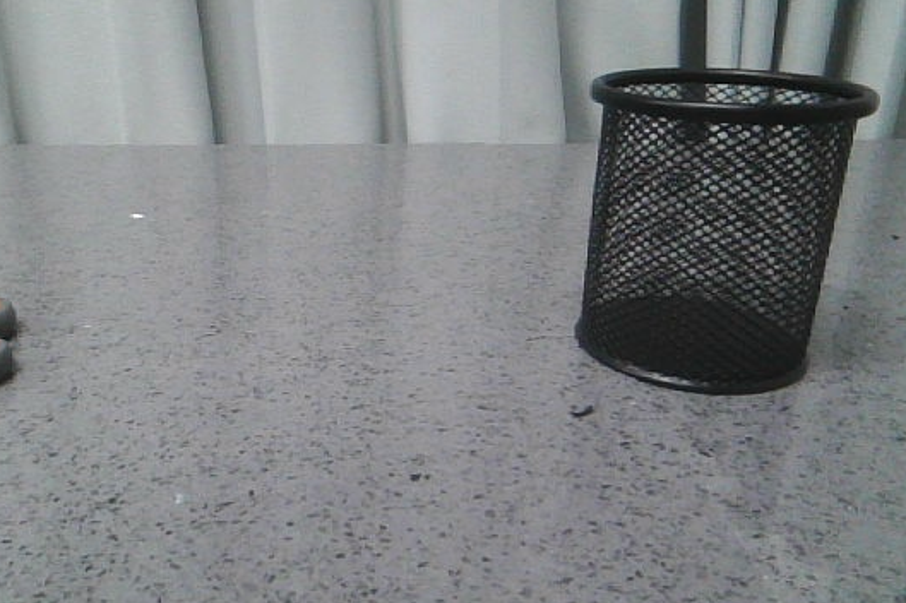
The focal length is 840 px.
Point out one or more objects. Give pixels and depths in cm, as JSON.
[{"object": "black metal stand frame", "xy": [692, 33], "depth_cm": 76.5}, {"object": "black mesh pen bucket", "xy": [715, 192], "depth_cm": 26.3}]
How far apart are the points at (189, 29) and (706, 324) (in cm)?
50.3
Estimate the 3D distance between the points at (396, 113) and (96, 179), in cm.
26.2
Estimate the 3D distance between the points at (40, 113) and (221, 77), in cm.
15.6
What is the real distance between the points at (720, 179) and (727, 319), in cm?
4.6
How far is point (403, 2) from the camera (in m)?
0.66
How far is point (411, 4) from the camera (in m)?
0.65
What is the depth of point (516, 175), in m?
0.68
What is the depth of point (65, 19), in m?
0.68
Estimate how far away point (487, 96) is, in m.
0.66
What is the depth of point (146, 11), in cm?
63.0
